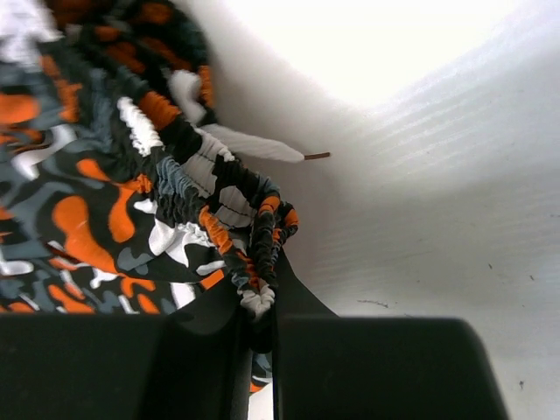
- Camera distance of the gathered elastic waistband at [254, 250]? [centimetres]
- 11.8 cm
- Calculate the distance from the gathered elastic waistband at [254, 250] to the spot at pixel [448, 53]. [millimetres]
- 95 mm
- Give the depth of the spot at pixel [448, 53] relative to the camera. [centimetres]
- 11.6 cm
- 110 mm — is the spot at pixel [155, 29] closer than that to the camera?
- no
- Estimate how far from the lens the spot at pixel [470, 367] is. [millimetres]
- 31 mm
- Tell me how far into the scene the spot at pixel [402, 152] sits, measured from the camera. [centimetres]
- 13.8 cm
